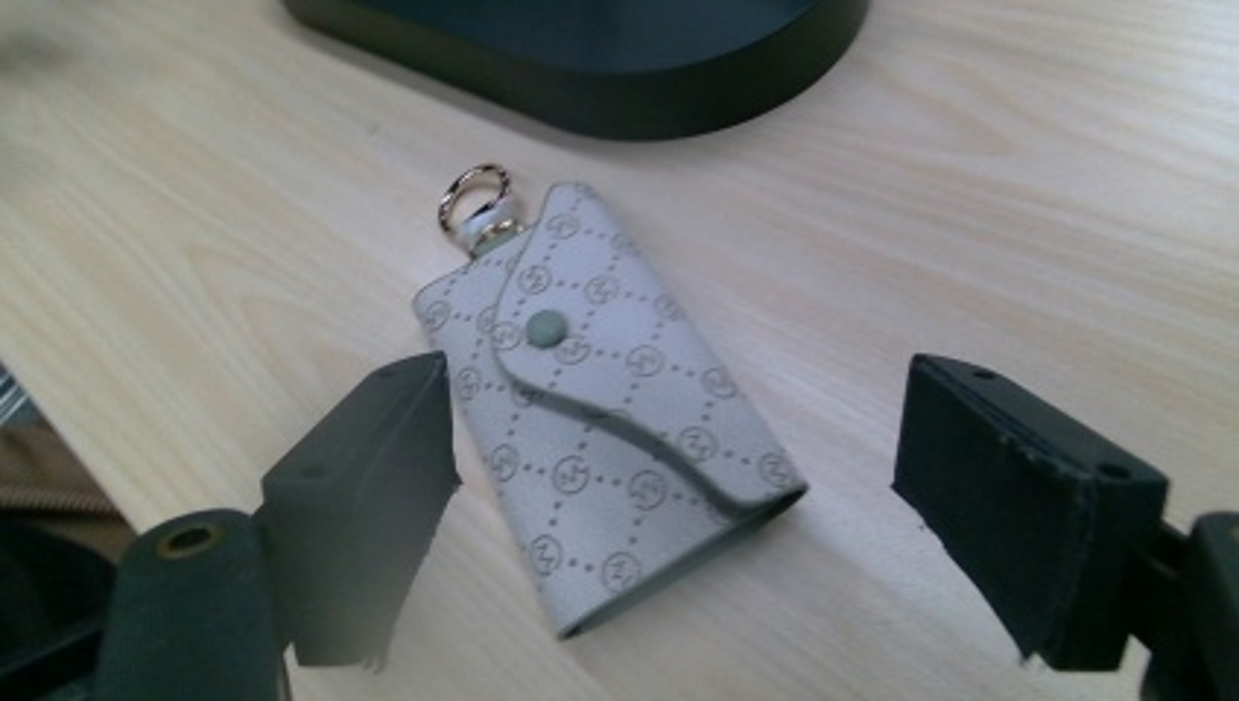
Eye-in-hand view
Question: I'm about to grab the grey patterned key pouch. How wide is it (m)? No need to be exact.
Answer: Around 0.06 m.

